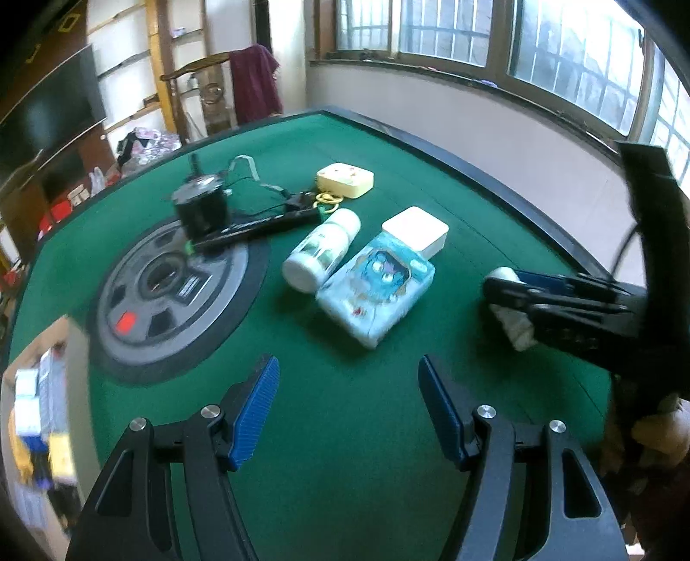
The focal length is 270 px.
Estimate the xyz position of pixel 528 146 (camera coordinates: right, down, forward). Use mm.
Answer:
(682, -549, 703)

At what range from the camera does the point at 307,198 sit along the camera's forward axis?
0.269m

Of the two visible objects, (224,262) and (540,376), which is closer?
(540,376)

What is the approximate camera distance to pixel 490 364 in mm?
169

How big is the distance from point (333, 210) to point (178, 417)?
242 millimetres

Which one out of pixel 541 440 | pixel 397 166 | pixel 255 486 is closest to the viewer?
pixel 541 440

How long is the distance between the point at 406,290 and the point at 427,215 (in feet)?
0.308

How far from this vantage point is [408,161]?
0.363m

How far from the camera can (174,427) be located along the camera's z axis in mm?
66

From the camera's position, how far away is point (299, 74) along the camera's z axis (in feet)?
4.378

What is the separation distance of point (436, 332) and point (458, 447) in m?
0.130

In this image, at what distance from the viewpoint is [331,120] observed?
503 millimetres

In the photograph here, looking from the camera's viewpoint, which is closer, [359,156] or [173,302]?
[173,302]

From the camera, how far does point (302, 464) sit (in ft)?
0.433

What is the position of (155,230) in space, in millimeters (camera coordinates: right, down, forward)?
(-244, -80, 268)

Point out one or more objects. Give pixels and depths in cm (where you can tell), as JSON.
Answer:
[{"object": "blue cartoon tissue pack", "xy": [377, 286], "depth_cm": 18.3}, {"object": "cardboard box", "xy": [39, 410]}, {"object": "black motor", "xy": [201, 209], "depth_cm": 22.0}, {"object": "white box", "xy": [416, 228], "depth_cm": 22.2}, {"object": "grey weight plate", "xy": [167, 289], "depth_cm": 21.0}, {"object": "yellow box", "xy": [345, 181], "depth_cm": 28.4}]

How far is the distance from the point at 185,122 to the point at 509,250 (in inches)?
81.76

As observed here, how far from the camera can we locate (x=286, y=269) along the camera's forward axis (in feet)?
0.635
